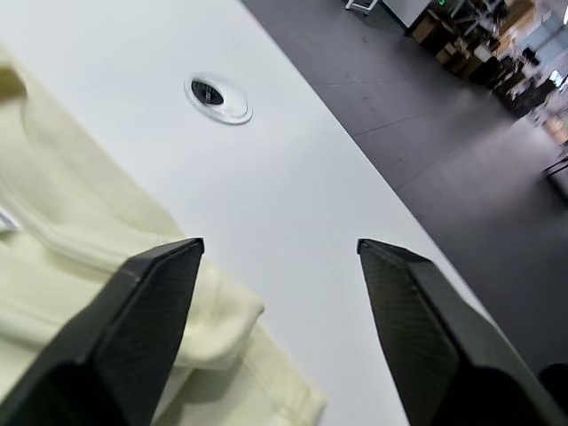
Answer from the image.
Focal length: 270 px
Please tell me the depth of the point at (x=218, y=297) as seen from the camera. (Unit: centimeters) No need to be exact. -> 14cm.
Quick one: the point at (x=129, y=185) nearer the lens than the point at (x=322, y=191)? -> Yes.
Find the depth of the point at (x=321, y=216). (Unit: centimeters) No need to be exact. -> 22cm.
